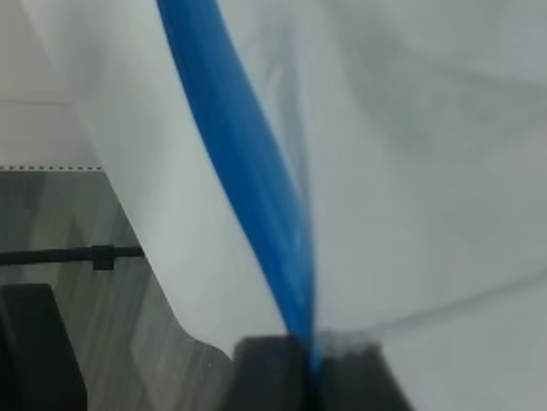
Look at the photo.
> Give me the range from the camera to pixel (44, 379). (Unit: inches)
About 22.3 inches
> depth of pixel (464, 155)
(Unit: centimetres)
About 33.9 centimetres
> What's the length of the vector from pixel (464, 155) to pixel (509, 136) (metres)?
About 0.020 metres
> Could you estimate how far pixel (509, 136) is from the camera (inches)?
About 12.7 inches
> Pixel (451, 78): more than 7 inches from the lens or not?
Yes
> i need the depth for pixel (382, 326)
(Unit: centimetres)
About 37.1 centimetres
